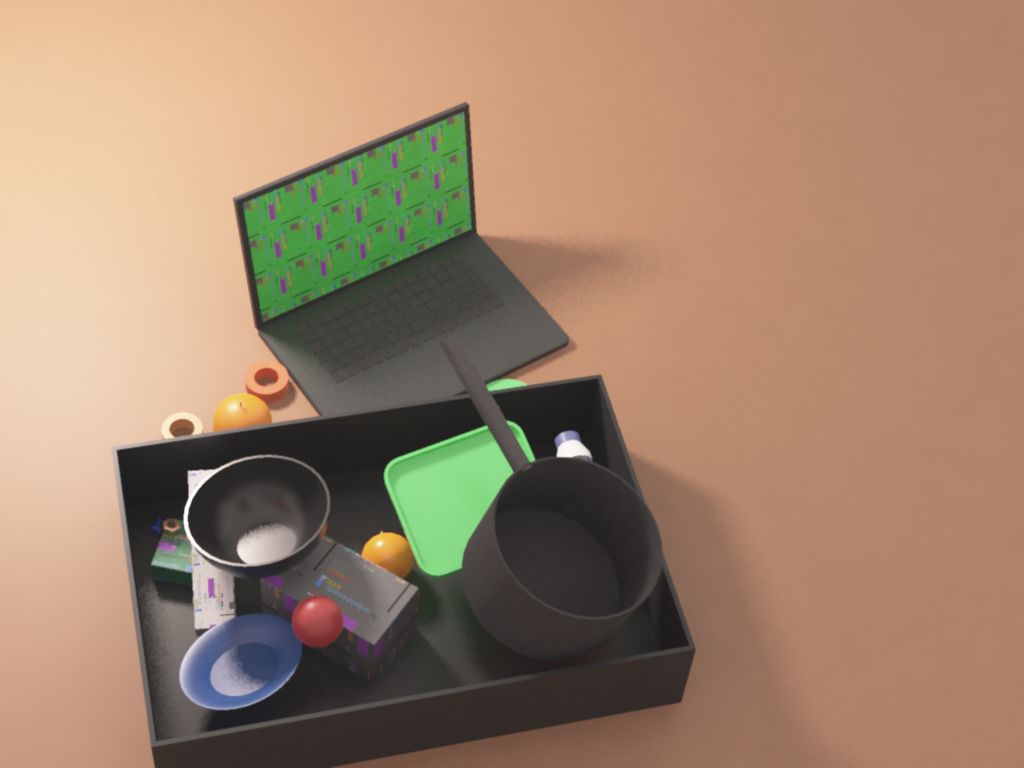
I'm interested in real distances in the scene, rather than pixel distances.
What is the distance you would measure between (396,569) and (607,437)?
0.314 m

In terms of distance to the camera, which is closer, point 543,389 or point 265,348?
point 543,389

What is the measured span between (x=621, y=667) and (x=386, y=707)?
264 mm

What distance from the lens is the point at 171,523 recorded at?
221.8cm

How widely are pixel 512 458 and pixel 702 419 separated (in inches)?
17.41

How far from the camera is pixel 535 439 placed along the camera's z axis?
7.767 ft

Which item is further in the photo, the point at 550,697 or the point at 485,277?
the point at 485,277

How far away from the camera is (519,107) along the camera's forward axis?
9.093ft

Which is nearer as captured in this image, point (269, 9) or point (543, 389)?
point (543, 389)

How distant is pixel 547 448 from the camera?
7.781 feet

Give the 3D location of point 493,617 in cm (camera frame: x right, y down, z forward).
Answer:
(-2.0, 25.6, 203.9)

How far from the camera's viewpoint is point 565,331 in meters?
2.501

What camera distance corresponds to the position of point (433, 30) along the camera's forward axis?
286.8 centimetres

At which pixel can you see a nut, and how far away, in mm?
(169, 530), 2203 mm

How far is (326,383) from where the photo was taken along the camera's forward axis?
2403 millimetres

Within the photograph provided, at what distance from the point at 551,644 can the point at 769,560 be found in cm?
38.3

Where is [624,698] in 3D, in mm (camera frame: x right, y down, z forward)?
(128, 358, 2114)

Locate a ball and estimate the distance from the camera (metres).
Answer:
[317, 621], 2.037 metres

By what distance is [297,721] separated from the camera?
197.7 centimetres
